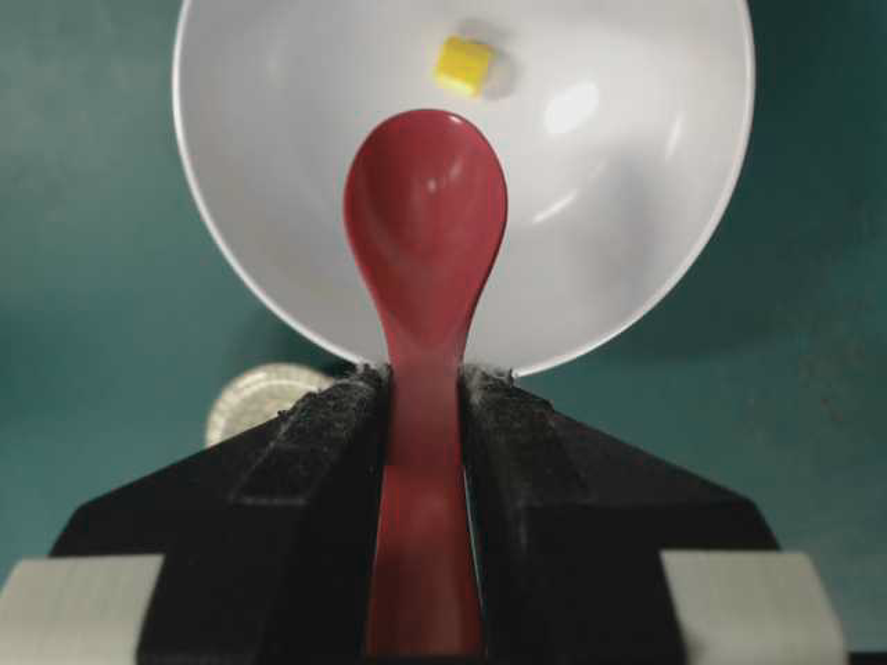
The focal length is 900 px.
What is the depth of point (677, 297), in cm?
28.3
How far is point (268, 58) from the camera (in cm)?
25.2
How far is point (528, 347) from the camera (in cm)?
23.9
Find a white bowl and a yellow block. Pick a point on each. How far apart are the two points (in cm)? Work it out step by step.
White bowl: pixel (265, 250), depth ≈ 24.6 cm
Yellow block: pixel (464, 65), depth ≈ 26.2 cm
Gap in the image plane ≈ 7.8 cm
Depth gap = 26.2 - 24.6 = 1.6 cm
Straight-line distance = sqrt(gap in the image plane^2 + depth gap^2) = sqrt(7.8^2 + 1.6^2) = 8.0 cm
